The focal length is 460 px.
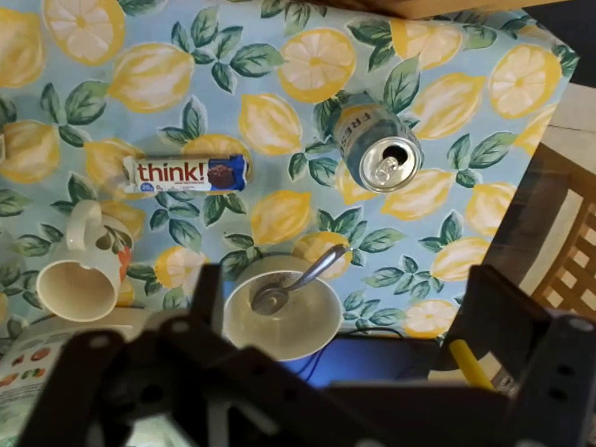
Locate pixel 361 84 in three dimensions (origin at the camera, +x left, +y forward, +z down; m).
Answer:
(-0.066, 0.487, -0.146)

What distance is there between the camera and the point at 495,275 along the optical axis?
150 millimetres

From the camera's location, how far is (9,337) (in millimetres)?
594

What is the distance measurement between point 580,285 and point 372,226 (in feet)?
2.06

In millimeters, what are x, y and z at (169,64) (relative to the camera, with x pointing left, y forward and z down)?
(130, 452, -161)

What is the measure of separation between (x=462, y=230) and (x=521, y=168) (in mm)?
99

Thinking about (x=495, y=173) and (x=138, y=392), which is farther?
(x=495, y=173)

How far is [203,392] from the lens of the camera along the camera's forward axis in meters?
0.10

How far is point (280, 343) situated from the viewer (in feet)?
1.98

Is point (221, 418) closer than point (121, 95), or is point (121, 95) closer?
point (221, 418)

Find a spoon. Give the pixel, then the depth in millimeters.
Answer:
(269, 300), 601 millimeters

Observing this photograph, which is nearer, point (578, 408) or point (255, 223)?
point (578, 408)

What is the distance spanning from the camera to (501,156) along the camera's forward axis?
1.800 feet

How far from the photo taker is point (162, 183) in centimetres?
49.4

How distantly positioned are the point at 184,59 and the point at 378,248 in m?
0.33

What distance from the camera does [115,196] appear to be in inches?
20.29

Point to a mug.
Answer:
(84,274)

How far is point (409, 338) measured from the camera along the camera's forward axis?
2.229 feet

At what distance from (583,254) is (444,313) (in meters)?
0.47
